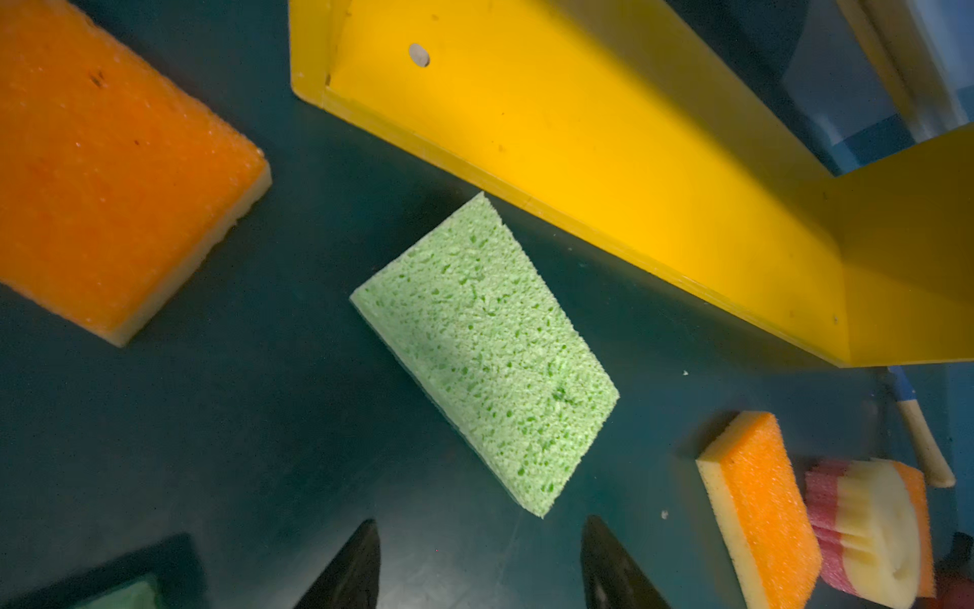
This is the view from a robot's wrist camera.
Measured end to end, the green sponge at x=461, y=307 is approximately 11 centimetres.
To grasp the green sponge at x=461, y=307, the gripper must open about 7 centimetres.
